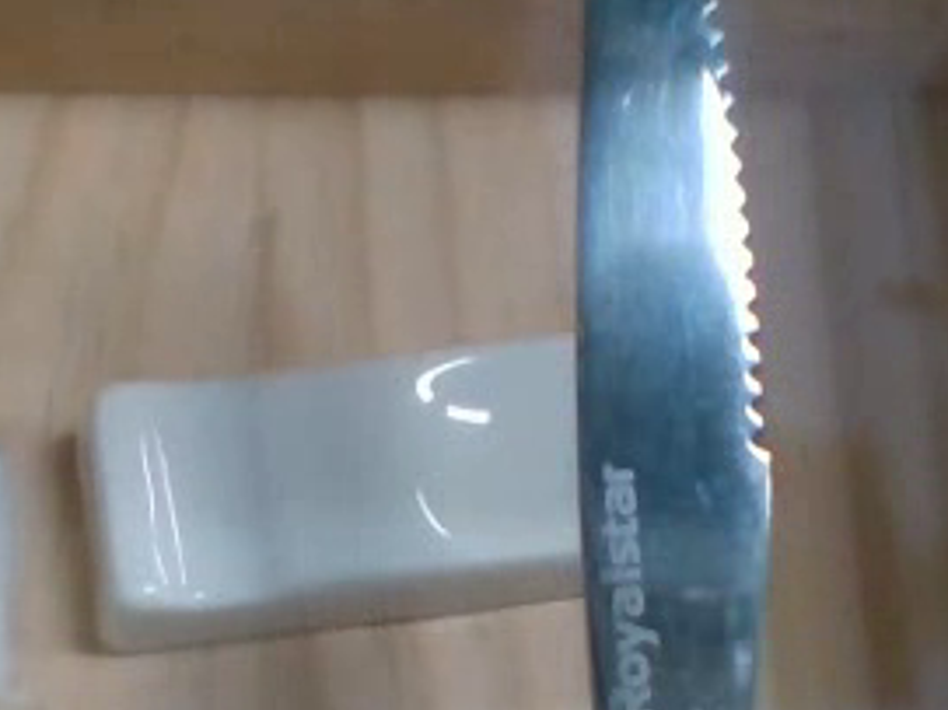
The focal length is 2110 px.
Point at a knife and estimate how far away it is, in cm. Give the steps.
Location: (669, 330)
Edges: (578, 360), (757, 360)
Size in pixels = 757 - 578 = 179 px
Physical size ≈ 1.4 cm
Distance = focal length × physical size / size in pixels = 2110 × 1.4 / 179 = 16.5 cm
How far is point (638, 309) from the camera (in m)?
0.171
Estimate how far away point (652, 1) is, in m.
0.170
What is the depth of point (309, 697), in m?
0.272
